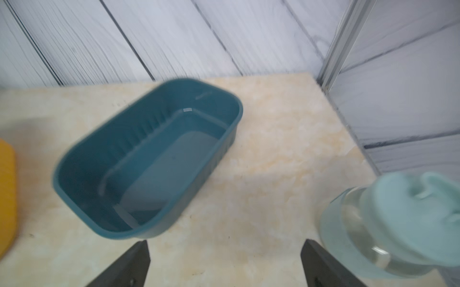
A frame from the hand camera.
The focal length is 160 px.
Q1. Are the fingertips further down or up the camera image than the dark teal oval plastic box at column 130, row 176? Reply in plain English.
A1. In the camera image, the fingertips appear further down.

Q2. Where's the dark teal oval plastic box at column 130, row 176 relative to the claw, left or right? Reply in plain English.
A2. In the photo, the dark teal oval plastic box is found to the left of the gripper.

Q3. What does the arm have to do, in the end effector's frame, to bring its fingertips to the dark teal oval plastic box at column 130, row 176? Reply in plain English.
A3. The TCP reaches the dark teal oval plastic box at column 130, row 176 after a tool-frame translation of 0.146 m left, 0.052 m down and 0.136 m forward.

